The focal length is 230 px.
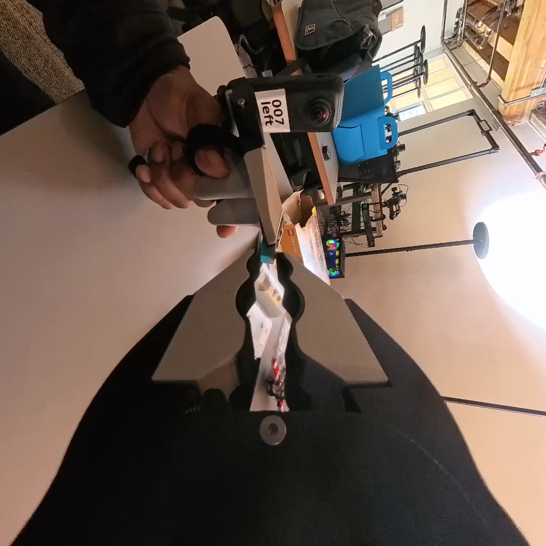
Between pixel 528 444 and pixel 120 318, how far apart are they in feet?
9.555

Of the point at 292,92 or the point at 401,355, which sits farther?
the point at 292,92

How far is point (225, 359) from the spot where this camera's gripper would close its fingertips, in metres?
0.094

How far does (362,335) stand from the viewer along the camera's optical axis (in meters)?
0.079

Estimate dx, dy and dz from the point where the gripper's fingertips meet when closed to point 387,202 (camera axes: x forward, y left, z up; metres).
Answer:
(2.626, -1.394, 0.839)

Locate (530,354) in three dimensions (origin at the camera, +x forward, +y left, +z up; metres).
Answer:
(2.071, -2.330, -0.734)

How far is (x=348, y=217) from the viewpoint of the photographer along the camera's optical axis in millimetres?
3217

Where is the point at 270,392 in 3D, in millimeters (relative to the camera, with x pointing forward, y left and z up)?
(434, 5, -226)

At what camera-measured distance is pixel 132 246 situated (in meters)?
0.228

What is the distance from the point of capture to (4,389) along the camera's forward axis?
0.147 meters

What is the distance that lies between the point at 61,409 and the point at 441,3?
293.73 inches

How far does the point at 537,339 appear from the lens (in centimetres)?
210.7

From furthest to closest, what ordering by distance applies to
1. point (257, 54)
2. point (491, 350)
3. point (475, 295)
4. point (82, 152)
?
point (475, 295)
point (491, 350)
point (257, 54)
point (82, 152)

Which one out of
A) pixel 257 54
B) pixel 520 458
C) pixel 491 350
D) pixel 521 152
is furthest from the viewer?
pixel 521 152

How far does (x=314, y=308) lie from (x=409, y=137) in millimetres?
5857

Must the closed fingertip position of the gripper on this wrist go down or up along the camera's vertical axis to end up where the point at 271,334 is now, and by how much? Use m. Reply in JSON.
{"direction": "down", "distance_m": 0.141}

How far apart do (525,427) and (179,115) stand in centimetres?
296.5

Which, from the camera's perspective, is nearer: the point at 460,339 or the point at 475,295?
the point at 460,339

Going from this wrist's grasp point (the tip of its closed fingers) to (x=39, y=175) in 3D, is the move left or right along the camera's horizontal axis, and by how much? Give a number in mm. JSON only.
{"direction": "left", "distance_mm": 171}

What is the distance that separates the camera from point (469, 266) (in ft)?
8.922

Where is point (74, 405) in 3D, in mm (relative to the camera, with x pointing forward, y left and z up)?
(177, 153, -102)

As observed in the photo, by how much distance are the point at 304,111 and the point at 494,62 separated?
23.424 ft

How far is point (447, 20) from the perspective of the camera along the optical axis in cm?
464.2

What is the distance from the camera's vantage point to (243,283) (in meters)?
0.102

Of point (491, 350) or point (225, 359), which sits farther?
point (491, 350)

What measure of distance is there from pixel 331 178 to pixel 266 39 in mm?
593

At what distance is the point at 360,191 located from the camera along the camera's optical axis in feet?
9.588
